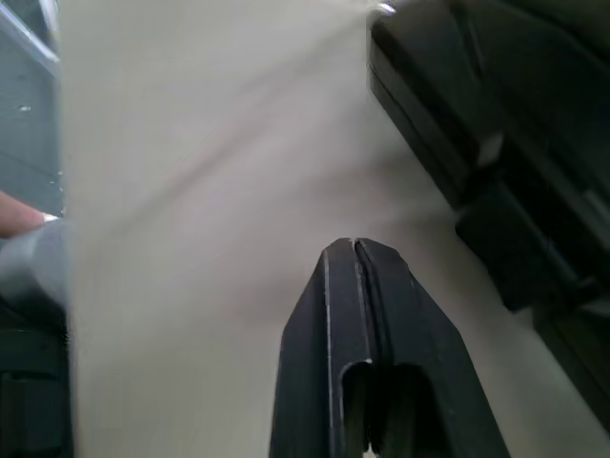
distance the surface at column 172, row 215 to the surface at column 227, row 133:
0.042 meters
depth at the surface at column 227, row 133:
0.159 meters
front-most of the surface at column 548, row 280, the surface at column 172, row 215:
the surface at column 548, row 280
